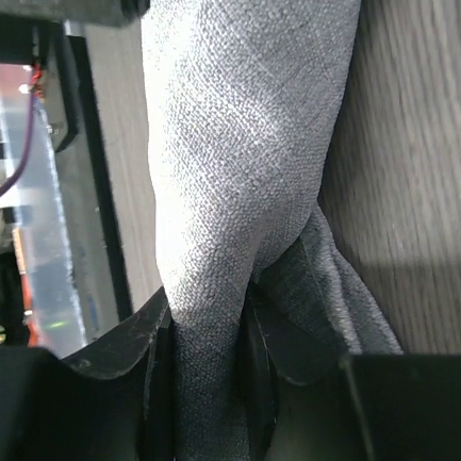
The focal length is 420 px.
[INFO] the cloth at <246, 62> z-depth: 9.0 cm
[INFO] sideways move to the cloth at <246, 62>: 0.8 cm right
